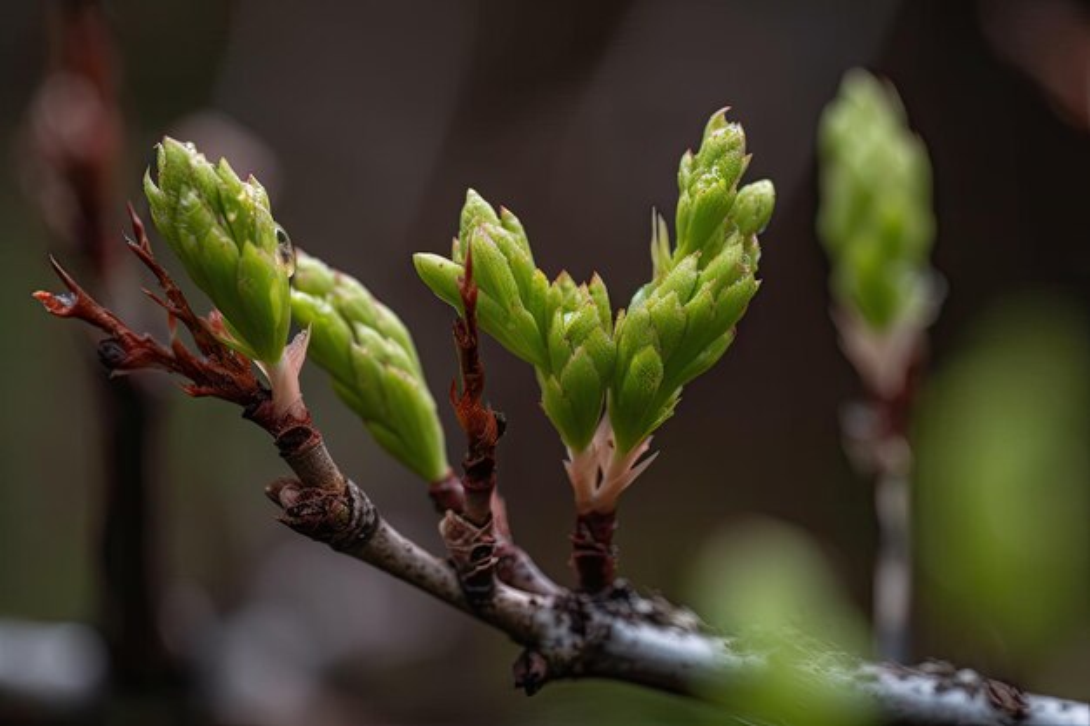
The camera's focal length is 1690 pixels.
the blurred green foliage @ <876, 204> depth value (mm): 146
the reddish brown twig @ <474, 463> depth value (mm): 102
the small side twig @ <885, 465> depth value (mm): 148
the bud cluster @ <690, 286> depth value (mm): 102
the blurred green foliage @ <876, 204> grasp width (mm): 10
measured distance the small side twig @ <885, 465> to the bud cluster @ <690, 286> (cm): 5
